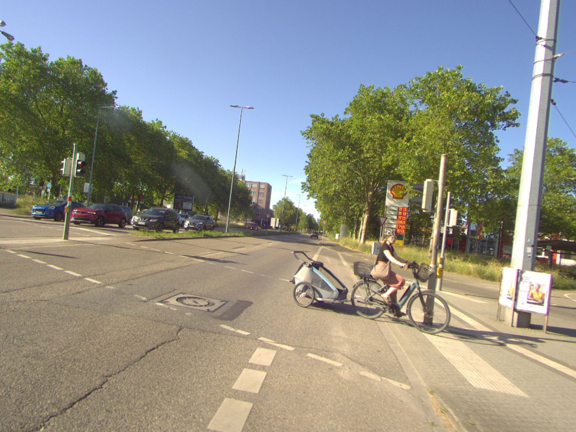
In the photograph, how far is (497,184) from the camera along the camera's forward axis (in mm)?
23941

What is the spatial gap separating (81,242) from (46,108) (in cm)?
3496

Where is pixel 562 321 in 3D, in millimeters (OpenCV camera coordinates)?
(7431, 2764, 9934)

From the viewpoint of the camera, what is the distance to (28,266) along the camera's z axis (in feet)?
23.0

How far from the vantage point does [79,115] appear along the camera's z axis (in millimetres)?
40028

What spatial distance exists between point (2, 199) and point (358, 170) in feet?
120

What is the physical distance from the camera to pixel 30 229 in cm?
1436

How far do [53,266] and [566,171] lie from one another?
4895 centimetres

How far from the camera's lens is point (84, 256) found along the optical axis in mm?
9278

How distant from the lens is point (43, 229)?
15.1 m

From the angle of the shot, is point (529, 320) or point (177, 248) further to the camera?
point (177, 248)

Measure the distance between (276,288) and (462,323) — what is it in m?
4.17

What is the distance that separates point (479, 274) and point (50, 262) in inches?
888

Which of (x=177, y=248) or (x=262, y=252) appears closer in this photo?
(x=177, y=248)

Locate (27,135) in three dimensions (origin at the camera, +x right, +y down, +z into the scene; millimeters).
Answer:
(-28657, -8459, 37882)

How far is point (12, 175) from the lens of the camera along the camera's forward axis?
36904 millimetres

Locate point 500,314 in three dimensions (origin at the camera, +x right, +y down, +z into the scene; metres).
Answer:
(5.12, 2.31, 8.80)

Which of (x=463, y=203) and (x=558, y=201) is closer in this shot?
(x=463, y=203)

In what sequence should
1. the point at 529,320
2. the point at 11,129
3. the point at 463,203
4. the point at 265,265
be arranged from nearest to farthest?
the point at 529,320 < the point at 265,265 < the point at 463,203 < the point at 11,129

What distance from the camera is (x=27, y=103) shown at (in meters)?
35.8

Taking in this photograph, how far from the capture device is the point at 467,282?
18977 mm

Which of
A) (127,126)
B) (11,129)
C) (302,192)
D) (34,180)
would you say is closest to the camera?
(11,129)

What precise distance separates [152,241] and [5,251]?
8.02 metres
